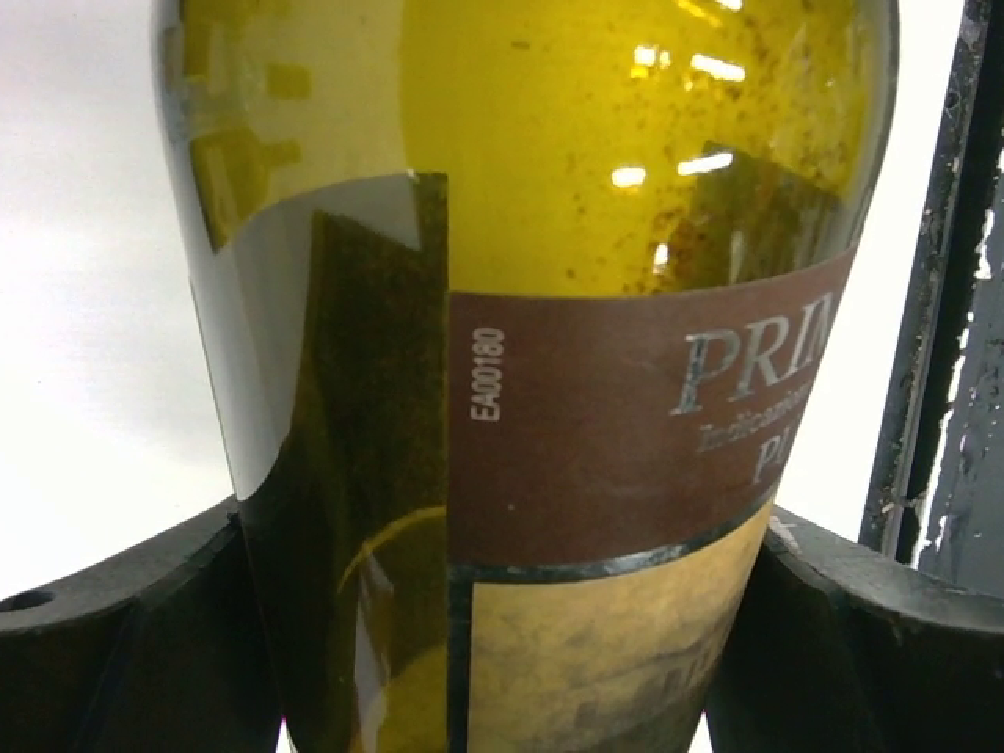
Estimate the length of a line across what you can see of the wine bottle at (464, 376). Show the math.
True size ≈ 6.3 cm
Edges: (210, 376), (813, 376)
Size in the image = 813 − 210 = 603 px
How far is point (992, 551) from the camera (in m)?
0.27
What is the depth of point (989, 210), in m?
0.23
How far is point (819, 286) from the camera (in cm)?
6.2
